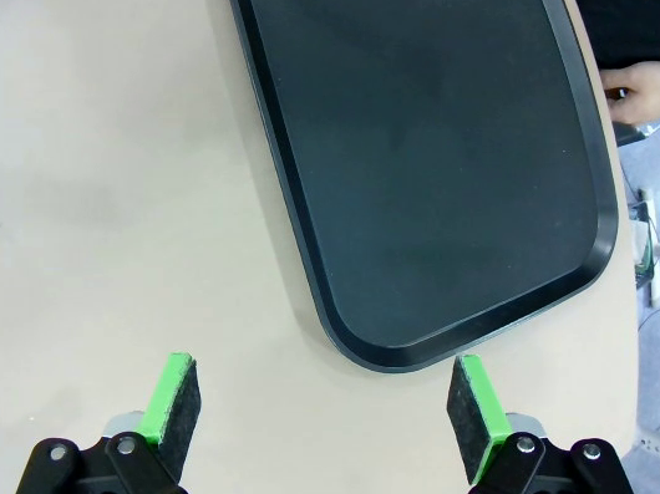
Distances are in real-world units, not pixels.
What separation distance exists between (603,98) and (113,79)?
0.381 metres

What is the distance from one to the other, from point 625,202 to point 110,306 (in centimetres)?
42.0

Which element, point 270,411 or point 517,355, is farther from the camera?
point 517,355

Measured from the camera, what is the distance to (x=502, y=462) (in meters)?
0.083

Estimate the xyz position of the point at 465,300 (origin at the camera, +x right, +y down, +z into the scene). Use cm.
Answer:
(9.4, 3.8, 30.2)

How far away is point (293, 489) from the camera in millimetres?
286

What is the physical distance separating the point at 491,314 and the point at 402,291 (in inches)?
2.89

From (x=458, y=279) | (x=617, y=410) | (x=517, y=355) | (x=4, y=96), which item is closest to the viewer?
(x=4, y=96)

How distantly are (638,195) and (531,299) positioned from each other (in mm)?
1568

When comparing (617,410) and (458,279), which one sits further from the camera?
(617,410)

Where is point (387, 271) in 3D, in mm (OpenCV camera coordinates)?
(37, 16, 286)

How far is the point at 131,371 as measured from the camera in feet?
0.830

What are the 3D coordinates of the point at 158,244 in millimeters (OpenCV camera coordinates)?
(-101, -1, 252)

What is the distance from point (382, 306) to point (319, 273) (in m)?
0.049

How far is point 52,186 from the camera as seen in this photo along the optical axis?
232 mm

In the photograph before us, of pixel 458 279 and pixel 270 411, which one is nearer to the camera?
pixel 270 411

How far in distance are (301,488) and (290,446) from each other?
0.125 feet

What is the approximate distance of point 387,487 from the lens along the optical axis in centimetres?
30.4

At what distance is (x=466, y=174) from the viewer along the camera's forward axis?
0.970ft

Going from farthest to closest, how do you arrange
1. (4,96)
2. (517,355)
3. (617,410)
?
(617,410) > (517,355) > (4,96)

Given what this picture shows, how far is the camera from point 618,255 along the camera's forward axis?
1.137ft

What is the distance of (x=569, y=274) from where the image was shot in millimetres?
326

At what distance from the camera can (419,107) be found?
283mm
